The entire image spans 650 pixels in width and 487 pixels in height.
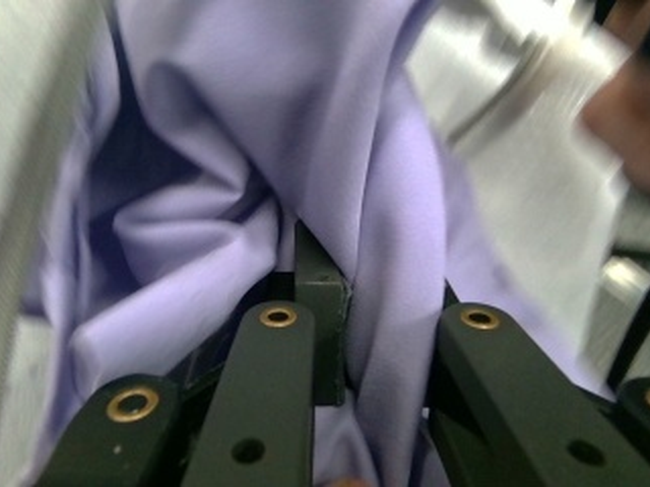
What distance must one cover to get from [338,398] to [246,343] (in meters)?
0.024

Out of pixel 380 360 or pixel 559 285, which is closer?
pixel 380 360

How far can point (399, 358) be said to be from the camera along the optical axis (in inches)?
2.91

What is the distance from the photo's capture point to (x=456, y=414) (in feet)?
0.230

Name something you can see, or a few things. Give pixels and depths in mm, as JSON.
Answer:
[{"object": "lilac cloth", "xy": [384, 203], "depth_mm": 80}]

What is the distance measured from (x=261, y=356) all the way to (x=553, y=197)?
7.40 inches

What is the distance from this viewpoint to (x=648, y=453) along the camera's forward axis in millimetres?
56

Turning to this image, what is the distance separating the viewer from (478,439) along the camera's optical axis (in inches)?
2.58

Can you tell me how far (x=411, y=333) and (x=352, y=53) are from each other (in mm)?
51

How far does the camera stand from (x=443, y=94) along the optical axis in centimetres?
21.2

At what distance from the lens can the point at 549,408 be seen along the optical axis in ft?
0.187

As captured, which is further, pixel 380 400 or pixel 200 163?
pixel 200 163

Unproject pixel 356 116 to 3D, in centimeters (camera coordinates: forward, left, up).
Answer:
(8.1, -0.6, 2.3)

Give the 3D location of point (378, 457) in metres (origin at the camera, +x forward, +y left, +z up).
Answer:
(0.076, -0.009, -0.037)

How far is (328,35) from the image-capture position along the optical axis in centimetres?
8.5

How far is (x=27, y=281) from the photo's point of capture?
0.101 metres

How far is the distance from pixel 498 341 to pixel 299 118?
0.056 m
